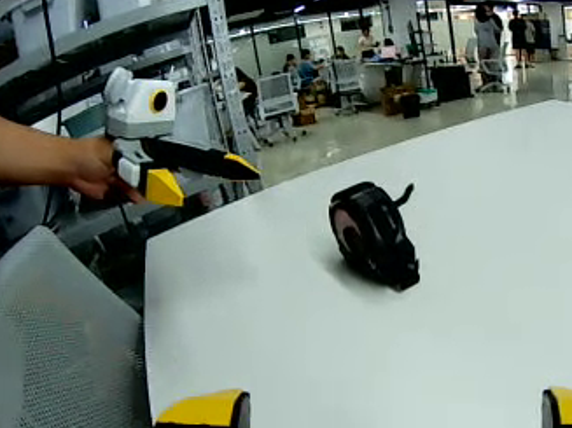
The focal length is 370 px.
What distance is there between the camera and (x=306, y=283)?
0.38 metres

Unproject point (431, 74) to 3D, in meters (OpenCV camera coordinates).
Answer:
(1.782, -1.840, 4.272)

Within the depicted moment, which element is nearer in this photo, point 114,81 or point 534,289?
point 534,289

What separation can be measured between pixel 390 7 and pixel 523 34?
80.27 inches

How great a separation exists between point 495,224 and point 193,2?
39.13 inches

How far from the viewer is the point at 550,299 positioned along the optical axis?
0.787 ft

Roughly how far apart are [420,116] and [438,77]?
27.77 inches

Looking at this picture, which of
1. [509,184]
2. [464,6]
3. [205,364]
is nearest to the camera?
[205,364]

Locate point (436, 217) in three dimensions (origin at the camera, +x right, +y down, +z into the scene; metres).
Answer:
(0.182, 0.004, 0.423)

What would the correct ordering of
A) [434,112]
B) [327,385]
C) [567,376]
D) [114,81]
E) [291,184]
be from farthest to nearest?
[434,112]
[291,184]
[114,81]
[327,385]
[567,376]

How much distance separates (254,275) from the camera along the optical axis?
0.43 m

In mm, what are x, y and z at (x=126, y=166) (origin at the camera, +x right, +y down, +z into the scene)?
(-168, -47, 358)

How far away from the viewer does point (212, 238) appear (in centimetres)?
56.2

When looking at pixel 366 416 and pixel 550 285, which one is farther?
pixel 550 285

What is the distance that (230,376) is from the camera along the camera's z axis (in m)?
0.29

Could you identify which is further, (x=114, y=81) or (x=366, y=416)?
(x=114, y=81)

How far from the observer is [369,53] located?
16.846 feet

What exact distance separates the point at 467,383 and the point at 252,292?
0.24 m

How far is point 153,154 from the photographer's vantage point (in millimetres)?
408

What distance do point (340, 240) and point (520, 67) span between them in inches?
217.37

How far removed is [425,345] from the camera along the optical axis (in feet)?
0.82

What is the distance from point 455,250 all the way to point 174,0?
1.01 metres

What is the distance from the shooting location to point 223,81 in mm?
1041
